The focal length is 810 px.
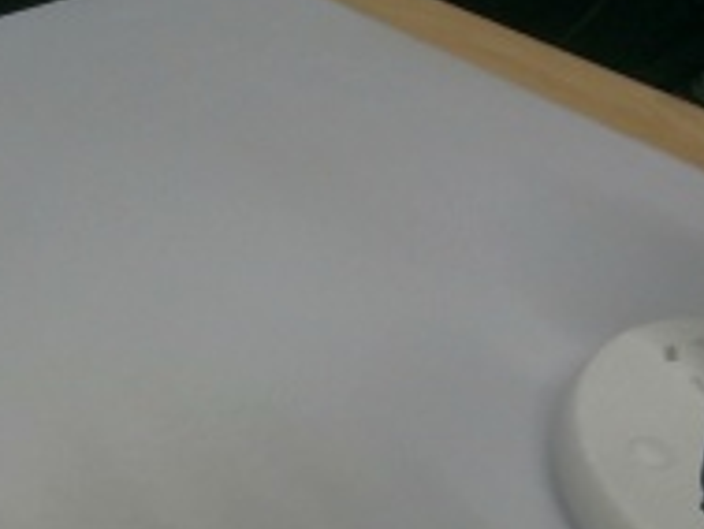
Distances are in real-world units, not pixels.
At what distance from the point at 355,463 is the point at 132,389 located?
84 mm

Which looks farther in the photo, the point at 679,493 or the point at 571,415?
the point at 571,415

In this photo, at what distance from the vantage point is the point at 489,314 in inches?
13.18

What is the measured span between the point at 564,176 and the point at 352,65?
5.93 inches

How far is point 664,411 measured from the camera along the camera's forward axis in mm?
263

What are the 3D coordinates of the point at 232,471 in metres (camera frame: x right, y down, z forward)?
(-0.039, 0.068, 0.263)

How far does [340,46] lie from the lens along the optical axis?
512 mm

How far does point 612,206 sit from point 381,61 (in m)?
0.172

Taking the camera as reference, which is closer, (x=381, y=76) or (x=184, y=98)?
(x=184, y=98)

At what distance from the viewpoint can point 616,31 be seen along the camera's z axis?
167.2 centimetres

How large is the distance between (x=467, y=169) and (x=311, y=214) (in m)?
0.088

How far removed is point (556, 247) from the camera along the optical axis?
0.372 meters

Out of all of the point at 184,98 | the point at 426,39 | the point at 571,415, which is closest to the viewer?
the point at 571,415

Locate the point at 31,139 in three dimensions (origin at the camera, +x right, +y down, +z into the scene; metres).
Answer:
(-0.167, -0.065, 0.404)

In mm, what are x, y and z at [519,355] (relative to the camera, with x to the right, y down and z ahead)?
(62, 35, 318)

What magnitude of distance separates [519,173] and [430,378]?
0.497ft

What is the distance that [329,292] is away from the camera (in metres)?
0.336

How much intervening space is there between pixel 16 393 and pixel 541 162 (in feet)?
0.913

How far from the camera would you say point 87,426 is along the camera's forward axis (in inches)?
10.62

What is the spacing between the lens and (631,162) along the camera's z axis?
1.420 feet

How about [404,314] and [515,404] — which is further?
[404,314]

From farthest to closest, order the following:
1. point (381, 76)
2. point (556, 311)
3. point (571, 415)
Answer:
point (381, 76) → point (556, 311) → point (571, 415)

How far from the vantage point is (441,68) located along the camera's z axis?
0.500m
